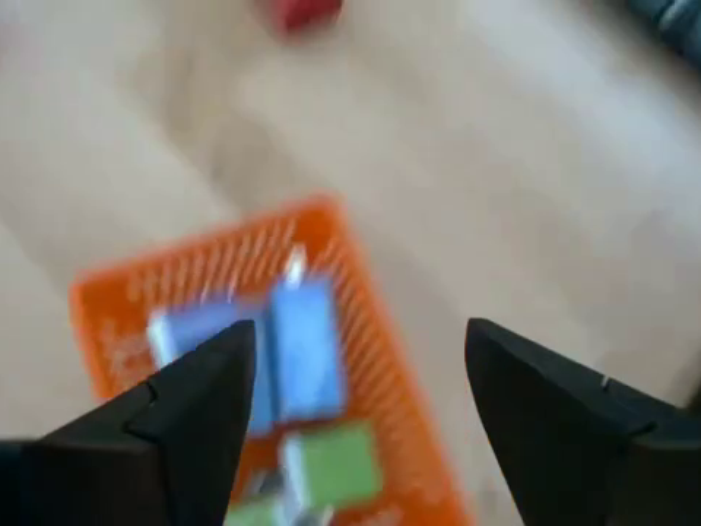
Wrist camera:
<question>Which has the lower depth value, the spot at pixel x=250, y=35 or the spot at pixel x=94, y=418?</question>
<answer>It's the spot at pixel x=94, y=418.</answer>
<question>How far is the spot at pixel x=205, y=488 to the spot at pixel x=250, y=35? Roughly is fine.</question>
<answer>Around 11 in.</answer>
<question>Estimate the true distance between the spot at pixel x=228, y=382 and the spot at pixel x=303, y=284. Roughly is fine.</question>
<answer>About 5 in apart.</answer>
